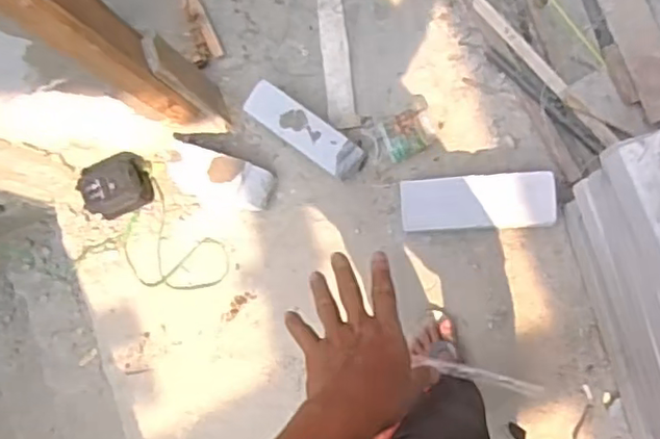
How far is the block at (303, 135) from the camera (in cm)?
131.2
